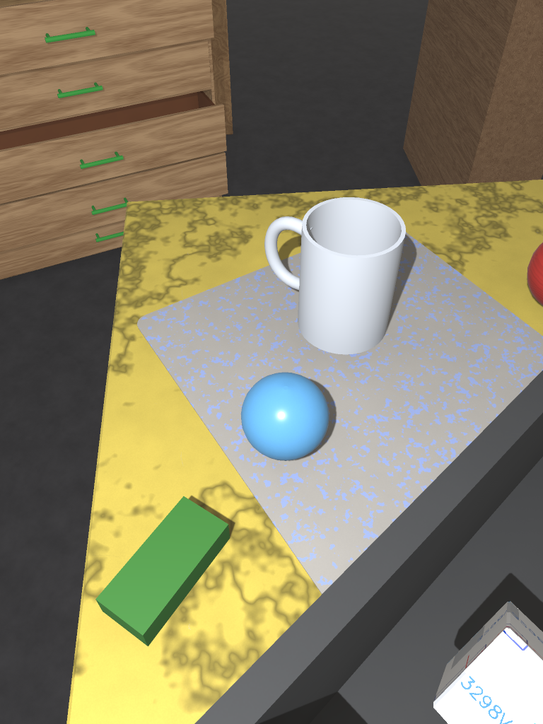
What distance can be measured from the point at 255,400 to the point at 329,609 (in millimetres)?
169

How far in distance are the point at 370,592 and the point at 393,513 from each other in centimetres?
15.7

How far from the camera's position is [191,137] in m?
1.663

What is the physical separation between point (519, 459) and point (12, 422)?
4.534 ft

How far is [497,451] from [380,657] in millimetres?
134

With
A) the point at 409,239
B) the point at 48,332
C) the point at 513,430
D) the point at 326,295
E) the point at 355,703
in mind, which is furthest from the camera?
the point at 48,332

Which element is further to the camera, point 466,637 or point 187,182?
point 187,182

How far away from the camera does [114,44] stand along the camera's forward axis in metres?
1.456

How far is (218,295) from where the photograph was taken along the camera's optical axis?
1.669ft

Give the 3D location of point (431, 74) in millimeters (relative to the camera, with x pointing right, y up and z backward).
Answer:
(529, 949, -1983)

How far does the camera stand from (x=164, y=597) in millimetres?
320

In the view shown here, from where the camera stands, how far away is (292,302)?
0.502 meters

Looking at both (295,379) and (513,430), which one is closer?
(513,430)

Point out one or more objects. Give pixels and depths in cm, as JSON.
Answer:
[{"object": "mug", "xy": [339, 281], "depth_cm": 41.1}]

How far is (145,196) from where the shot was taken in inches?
68.45

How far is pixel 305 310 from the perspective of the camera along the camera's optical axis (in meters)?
0.454

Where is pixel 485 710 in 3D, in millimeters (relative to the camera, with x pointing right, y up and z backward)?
(64, -105, -180)

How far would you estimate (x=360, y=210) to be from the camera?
445 mm
